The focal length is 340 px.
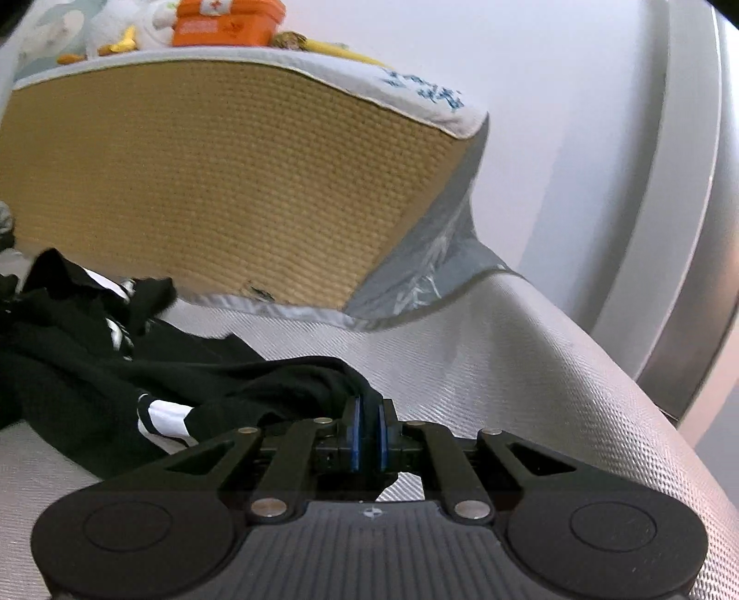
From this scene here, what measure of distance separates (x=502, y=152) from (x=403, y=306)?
0.406 metres

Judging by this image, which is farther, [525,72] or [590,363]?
[525,72]

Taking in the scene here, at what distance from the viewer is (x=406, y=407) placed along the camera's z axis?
1.236ft

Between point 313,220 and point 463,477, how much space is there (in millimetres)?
502

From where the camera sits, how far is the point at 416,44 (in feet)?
1.729

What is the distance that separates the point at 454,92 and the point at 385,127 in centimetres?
13.6

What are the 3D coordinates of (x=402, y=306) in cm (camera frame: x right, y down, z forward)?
(5.7, -2.5, 53.7)

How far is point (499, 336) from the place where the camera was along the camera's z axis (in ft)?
1.216

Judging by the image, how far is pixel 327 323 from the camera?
20.35 inches

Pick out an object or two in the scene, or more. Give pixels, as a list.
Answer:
- white-striped cuff (166,415)
- orange first-aid box (227,23)

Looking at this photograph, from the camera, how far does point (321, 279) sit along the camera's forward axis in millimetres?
532

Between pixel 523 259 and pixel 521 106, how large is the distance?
13.62 inches

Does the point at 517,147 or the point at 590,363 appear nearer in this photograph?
the point at 590,363

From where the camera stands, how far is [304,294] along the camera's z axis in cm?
52.9

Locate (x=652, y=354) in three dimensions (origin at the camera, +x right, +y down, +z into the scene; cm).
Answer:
(51.8, 5.7, 46.5)

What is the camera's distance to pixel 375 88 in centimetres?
43.9

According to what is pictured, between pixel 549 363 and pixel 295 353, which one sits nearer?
pixel 549 363

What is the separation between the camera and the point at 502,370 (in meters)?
0.335
